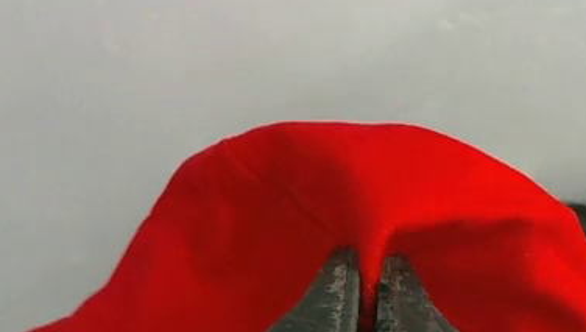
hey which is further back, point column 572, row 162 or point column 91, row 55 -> Farther: point column 572, row 162
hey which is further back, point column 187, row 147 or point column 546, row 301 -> Farther: point column 187, row 147
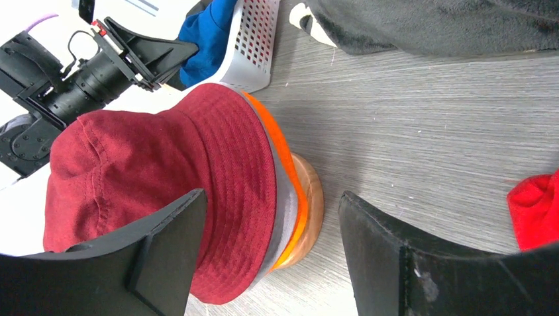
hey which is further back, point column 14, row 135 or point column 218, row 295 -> Farther: point column 14, row 135
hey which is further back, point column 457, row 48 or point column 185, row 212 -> Farther: point column 457, row 48
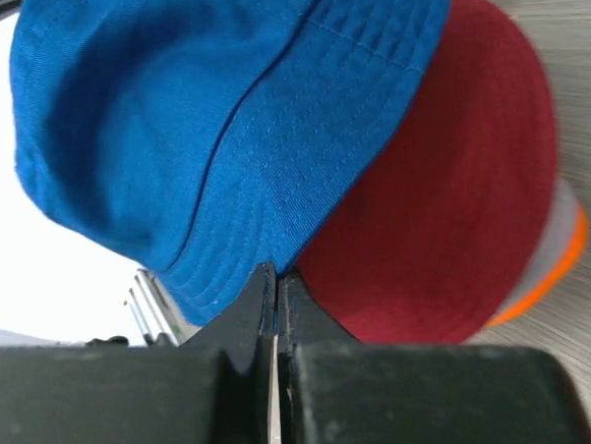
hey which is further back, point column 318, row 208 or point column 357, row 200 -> Farther: point column 357, row 200
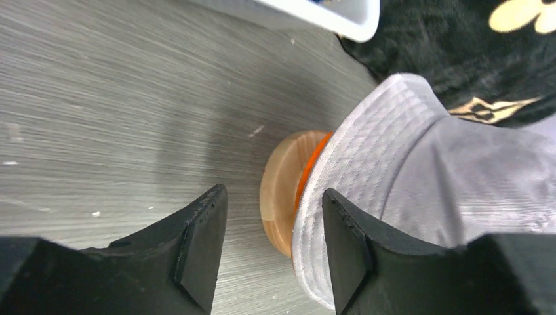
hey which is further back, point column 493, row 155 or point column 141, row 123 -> Farther: point column 141, row 123
